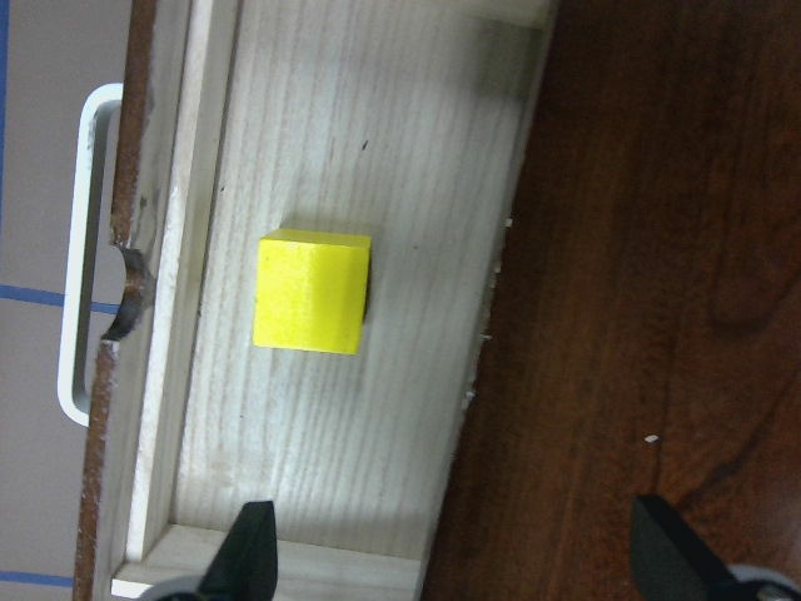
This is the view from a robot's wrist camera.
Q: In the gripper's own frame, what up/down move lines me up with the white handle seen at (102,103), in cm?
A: up 13.4 centimeters
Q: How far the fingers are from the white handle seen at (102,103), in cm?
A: 22.7 centimeters
